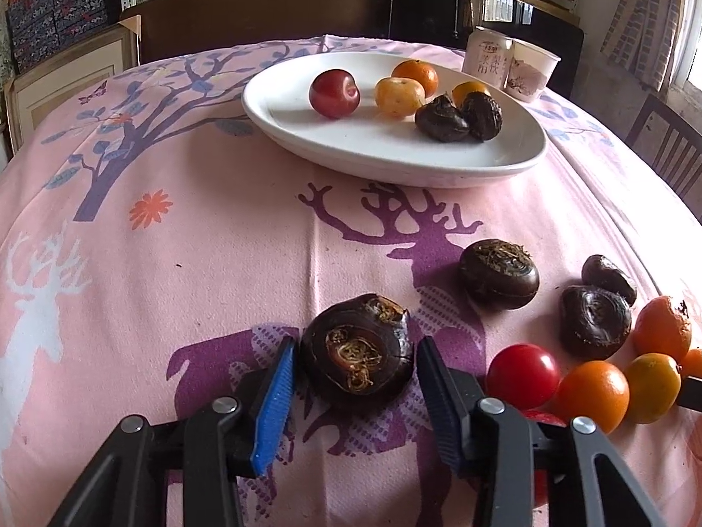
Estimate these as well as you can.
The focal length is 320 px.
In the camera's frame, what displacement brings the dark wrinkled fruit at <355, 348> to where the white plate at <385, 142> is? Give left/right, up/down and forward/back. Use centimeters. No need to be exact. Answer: right: 2, then up: 12, then forward: 11
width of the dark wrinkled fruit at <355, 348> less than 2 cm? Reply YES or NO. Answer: NO
